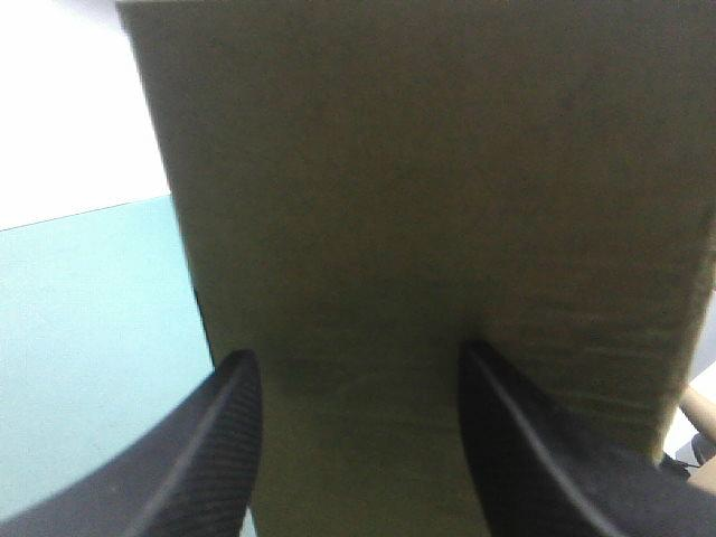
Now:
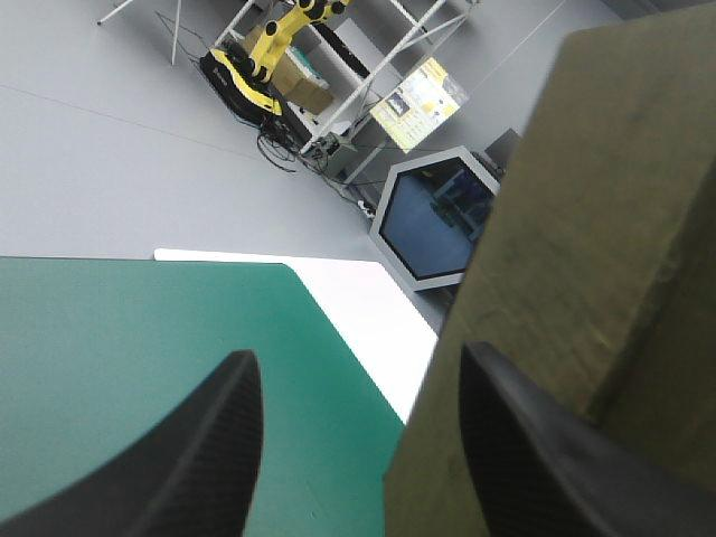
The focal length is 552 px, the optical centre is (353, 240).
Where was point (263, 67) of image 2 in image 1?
out of view
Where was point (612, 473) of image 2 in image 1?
on the gripper
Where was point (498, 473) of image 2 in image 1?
on the gripper
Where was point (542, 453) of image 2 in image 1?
on the gripper
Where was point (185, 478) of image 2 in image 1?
on the gripper
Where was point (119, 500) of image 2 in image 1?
on the gripper
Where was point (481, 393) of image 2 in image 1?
on the gripper
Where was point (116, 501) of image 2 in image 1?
on the gripper
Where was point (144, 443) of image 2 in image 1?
on the gripper
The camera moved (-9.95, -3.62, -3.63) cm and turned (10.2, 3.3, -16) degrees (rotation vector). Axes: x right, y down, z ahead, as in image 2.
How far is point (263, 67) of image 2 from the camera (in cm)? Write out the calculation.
Same point in image 1: out of view, so can't triangulate
Depth by eye ≈ 502.4 cm
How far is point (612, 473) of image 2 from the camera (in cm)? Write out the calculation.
Same point in image 1: it moves with the camera, so can't triangulate
Depth by eye ≈ 7.0 cm
